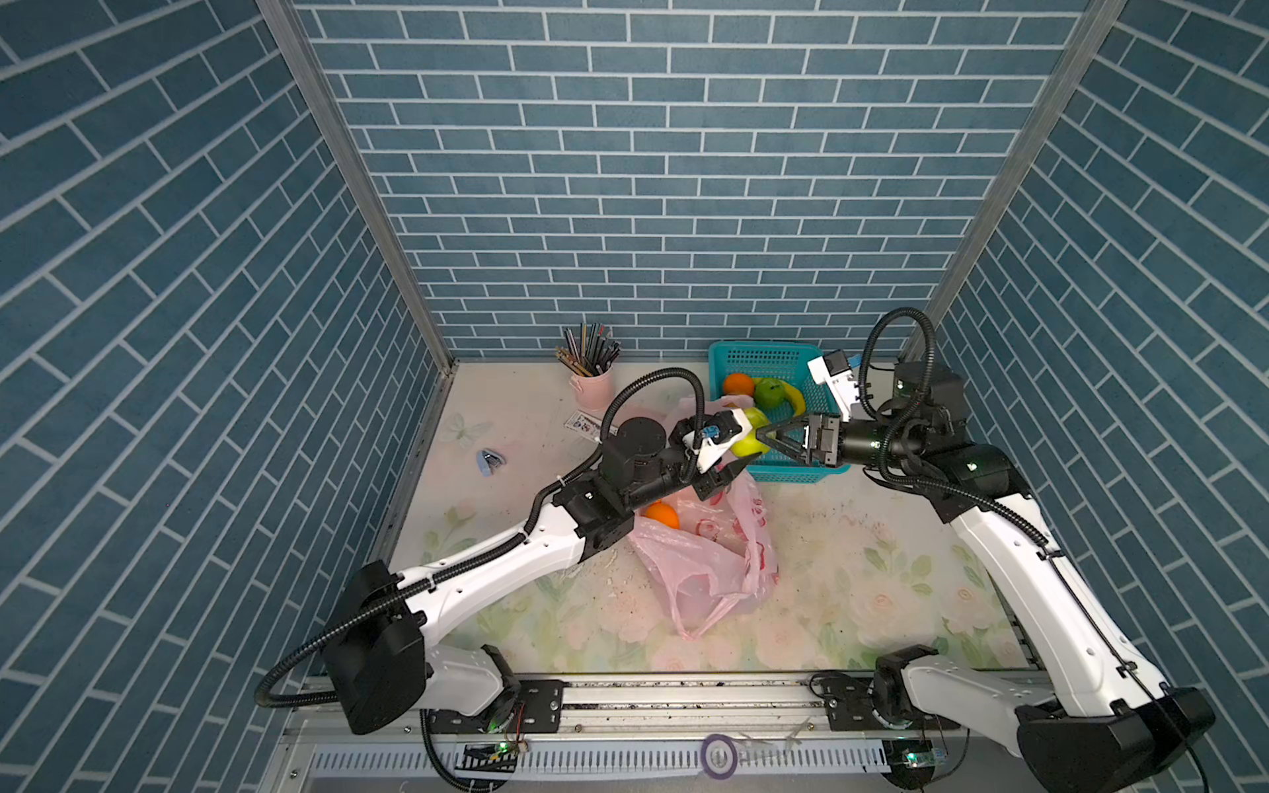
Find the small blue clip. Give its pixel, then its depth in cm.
(488, 460), 102.2 cm
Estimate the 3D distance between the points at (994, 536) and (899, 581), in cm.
49.4
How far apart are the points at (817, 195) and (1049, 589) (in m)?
0.764
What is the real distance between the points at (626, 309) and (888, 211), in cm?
58.6
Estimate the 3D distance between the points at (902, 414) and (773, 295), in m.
0.639
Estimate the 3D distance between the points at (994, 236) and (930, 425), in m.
0.686
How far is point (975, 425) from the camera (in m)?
1.019
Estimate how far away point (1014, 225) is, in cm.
90.9
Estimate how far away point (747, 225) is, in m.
0.986
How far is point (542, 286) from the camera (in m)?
1.100
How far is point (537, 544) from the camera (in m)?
0.507
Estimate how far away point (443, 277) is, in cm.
108.0
